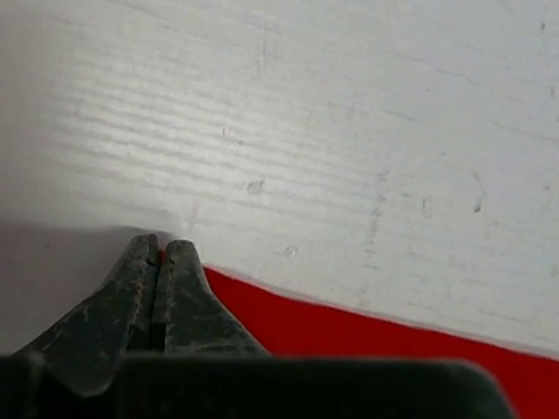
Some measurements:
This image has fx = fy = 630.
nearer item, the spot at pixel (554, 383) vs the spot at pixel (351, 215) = spot at pixel (351, 215)
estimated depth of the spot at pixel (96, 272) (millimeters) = 145
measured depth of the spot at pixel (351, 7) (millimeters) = 163
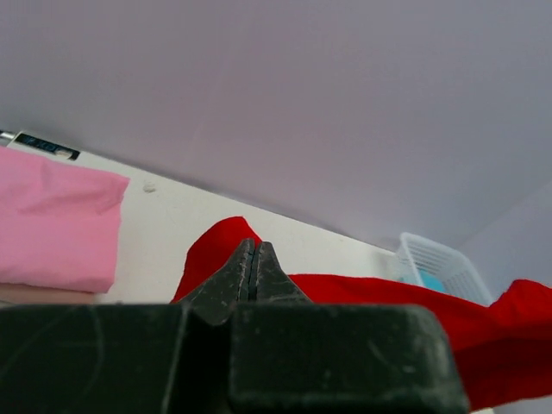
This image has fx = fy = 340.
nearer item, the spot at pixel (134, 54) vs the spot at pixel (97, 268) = spot at pixel (97, 268)
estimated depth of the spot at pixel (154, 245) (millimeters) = 637
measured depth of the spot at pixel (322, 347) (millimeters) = 32
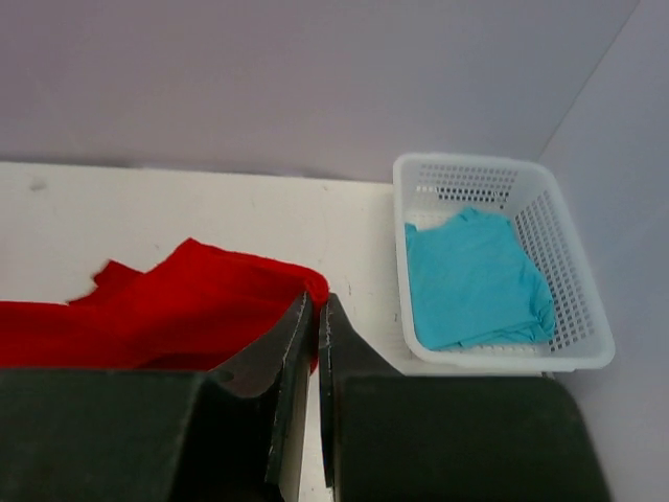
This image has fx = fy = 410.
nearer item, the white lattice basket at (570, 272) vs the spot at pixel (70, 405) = spot at pixel (70, 405)
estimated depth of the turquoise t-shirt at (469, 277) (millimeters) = 639
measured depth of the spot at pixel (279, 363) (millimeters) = 83
